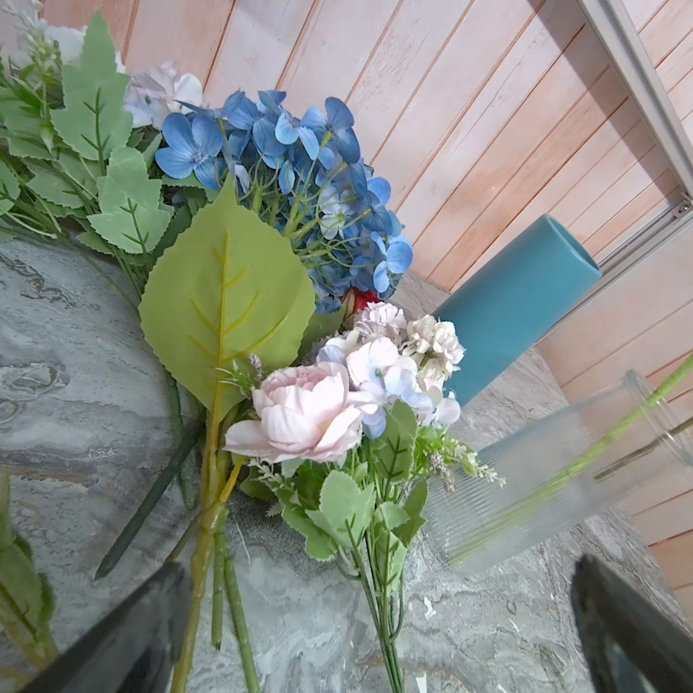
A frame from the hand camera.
- Nudging the blue vase so it sits nearer the image's vertical centre line means moving it which way, right or left?
- left
- Suppose the lens faces south horizontally: is the blue vase more to the east or west of the image centre?
- west
